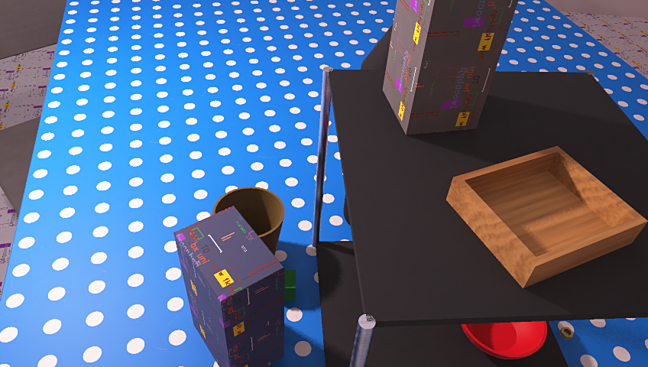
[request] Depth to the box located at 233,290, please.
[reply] That's 42.7cm.
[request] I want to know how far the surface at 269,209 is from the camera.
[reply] Maybe 64.2cm.
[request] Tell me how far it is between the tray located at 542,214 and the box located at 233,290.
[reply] That's roughly 25.1cm.
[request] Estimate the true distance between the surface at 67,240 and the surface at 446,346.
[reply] Close to 49.1cm.
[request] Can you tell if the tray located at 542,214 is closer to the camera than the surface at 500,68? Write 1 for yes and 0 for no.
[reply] 1
